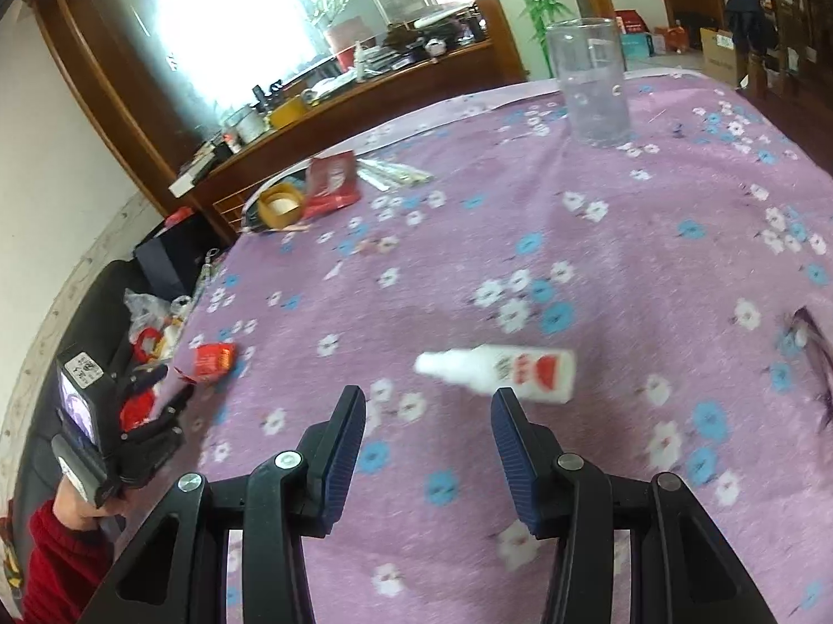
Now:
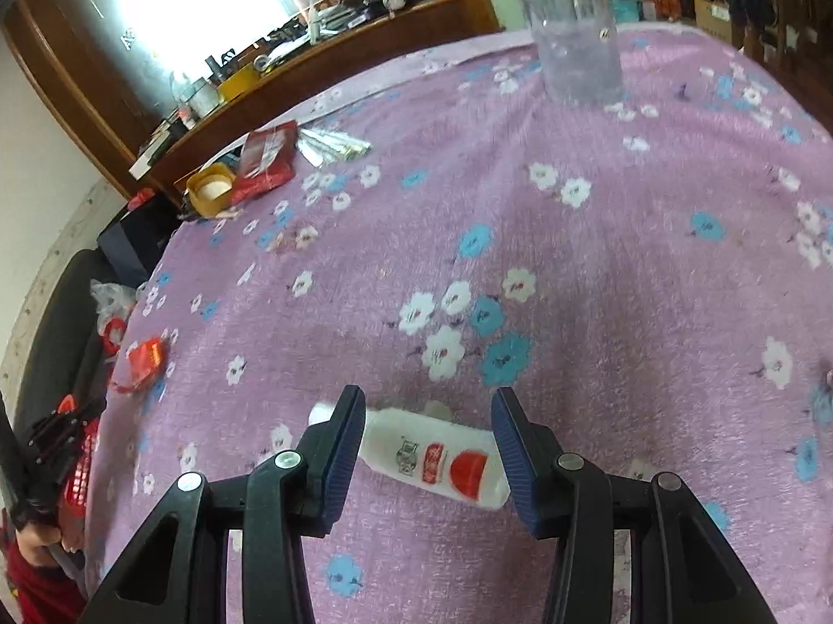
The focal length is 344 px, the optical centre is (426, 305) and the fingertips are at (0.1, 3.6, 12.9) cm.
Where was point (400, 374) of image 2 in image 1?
[481, 331]
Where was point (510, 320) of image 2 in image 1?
[558, 294]
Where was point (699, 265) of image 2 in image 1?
[685, 254]
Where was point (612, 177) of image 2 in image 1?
[623, 199]
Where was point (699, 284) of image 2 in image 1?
[686, 266]
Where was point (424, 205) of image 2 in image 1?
[486, 220]
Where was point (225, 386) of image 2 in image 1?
[318, 358]
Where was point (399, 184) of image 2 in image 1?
[462, 205]
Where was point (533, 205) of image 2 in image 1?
[568, 220]
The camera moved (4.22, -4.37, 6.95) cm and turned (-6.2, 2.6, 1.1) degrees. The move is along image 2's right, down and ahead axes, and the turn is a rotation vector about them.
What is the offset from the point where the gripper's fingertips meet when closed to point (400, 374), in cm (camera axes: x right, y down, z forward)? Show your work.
In image 1: (481, 331)
Lens distortion: small
Corrected for the turn = (481, 331) rotated by (6.2, -2.6, -1.1) degrees = (465, 293)
Shift in y = 293 - 374 = -81 px
Pixels from centre = 293 - 305 = -12 px
Depth = (focal length · move down - pixels from centre · move ahead) / shift = (344 · (-4.37) - (-12) · 6.95) / (-81) = (-1503.28 - (-83.4)) / (-81) = -1419.88 / (-81) = 17.5 cm
Right of the camera = (x - centre x) · depth / focal length = (400 - 426) · 17.5 / 344 = -1.3 cm
Down from the camera = (y - centre y) · depth / focal length = (374 - 305) · 17.5 / 344 = 3.5 cm
Offset = (right, down, depth) - fingertips = (-1.3, 3.5, 17.5) - (0.1, 3.6, 12.9) = (-1.4, -0.1, 4.6) cm
Would the fingertips close on that exact spot? no
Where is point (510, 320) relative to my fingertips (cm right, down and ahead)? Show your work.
In image 1: (558, 294)
Lens distortion: small
Corrected for the turn = (558, 294) rotated by (6.2, -2.6, -1.1) degrees = (541, 255)
Shift in y = 255 - 320 = -65 px
Pixels from centre = 255 - 305 = -50 px
Depth = (focal length · move down - pixels from centre · move ahead) / shift = (344 · (-4.37) - (-50) · 6.95) / (-65) = (-1503.28 - (-347.5)) / (-65) = -1155.78 / (-65) = 17.8 cm
Right of the camera = (x - centre x) · depth / focal length = (510 - 426) · 17.8 / 344 = 4.3 cm
Down from the camera = (y - centre y) · depth / focal length = (320 - 305) · 17.8 / 344 = 0.8 cm
Offset = (right, down, depth) - fingertips = (4.3, 0.8, 17.8) - (0.1, 3.6, 12.9) = (4.2, -2.8, 4.9) cm
Would the fingertips close on that exact spot? no
